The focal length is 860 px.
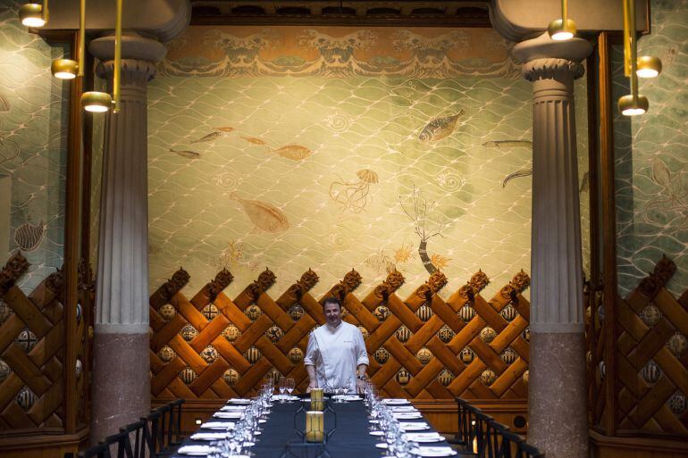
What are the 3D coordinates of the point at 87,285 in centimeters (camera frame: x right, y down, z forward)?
(-210, 46, 702)

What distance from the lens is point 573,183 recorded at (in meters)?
6.64

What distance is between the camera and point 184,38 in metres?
8.48

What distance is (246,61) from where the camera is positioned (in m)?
8.42

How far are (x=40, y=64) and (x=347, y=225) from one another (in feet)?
10.2

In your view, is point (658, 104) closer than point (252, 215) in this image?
Yes

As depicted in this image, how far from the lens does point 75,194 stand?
6.70 meters

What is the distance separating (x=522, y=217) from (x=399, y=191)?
1.20 meters

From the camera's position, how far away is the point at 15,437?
6.45 m

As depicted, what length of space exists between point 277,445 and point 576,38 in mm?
4023

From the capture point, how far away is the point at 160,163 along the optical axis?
27.3 ft

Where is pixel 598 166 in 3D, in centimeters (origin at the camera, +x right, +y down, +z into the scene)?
(209, -51, 708)

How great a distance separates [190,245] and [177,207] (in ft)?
1.26

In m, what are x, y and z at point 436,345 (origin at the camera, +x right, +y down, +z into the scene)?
(0.87, 1.10, 8.11)

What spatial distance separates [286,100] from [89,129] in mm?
2073

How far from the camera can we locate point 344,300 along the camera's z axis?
8.20 meters

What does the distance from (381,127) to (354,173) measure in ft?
1.74

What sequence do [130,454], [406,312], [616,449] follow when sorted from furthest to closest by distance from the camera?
1. [406,312]
2. [616,449]
3. [130,454]

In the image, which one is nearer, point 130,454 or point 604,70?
point 130,454

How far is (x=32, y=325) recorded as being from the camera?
671cm

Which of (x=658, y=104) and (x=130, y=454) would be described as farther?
(x=658, y=104)

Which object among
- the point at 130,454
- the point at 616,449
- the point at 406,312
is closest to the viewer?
the point at 130,454

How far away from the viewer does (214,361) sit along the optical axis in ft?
26.7
